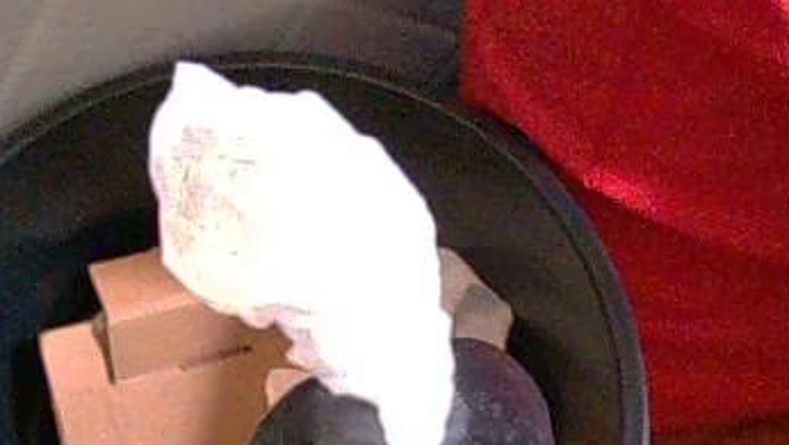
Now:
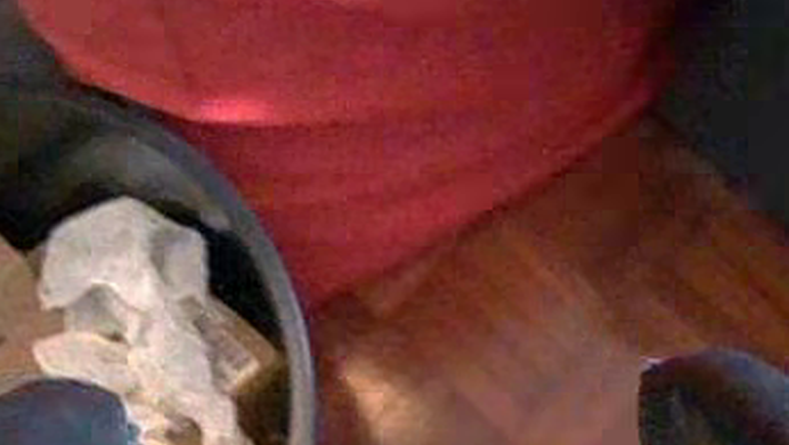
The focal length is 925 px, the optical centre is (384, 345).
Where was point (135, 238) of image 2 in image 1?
[446, 290]
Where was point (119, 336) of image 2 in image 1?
hidden
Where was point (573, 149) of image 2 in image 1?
out of view
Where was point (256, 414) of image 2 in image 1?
out of view
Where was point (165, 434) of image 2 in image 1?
out of view
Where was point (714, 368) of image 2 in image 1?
on the gripper
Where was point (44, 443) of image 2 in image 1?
on the gripper
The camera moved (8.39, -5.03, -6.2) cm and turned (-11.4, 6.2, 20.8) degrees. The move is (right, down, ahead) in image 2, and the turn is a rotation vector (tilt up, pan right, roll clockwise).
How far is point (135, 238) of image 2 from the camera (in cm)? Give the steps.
In image 1: (446, 290)
Lens distortion: small
Without the rotation = (446, 290) rotated by (11.4, -6.2, -20.8) degrees = (290, 104)
Disparity in x = 290 - 135 = 155 px
Pixels from centre = 290 - 384 = -94 px
Depth = (focal length · move right - pixels from centre · move ahead) / disparity = (925 · 8.39 - (-94) · (-6.2)) / 155 = (7760.75 - 582.8) / 155 = 7177.95 / 155 = 46.3 cm
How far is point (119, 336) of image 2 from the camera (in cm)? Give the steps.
In image 1: hidden, so can't triangulate
Depth by eye ≈ 49.5 cm
